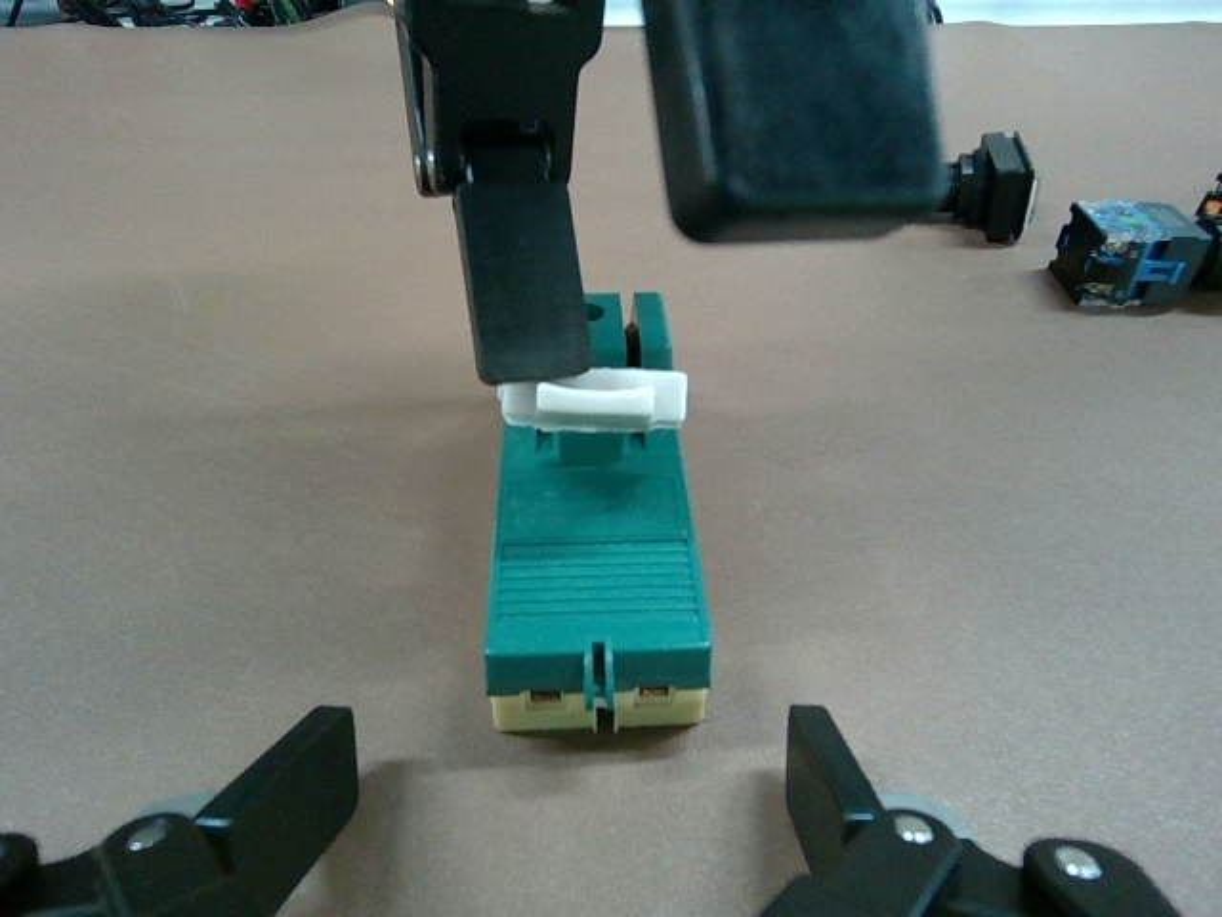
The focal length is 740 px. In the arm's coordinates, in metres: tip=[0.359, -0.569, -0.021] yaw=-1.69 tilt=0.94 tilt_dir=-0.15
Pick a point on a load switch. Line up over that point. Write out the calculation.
Load switch: at (598, 574)
Spot straight below the gripper: (570, 746)
Error right in the picture ≈ 0.007 m
Error up in the picture ≈ 0.013 m
Picture right, in the arm's axes = (cos(yaw), sin(yaw)) = (cos(-1.69), sin(-1.69)) = (-0.119, -0.993)
Picture up, in the arm's axes = (-sin(yaw), cos(yaw)) = (0.993, -0.119)
Move = error right × picture right + error up × picture up = 0.007 × (-0.119, -0.993) + 0.013 × (0.993, -0.119) = (0.012, -0.008) m
Goal = tip + move = (0.359, -0.569) + (0.012, -0.008) = (0.371, -0.577) m
Length of the move = √(0.012² + (-0.008)²) = 0.014 m
Already lined up (within 0.02 m)? 0.014 < 0.02, so yes
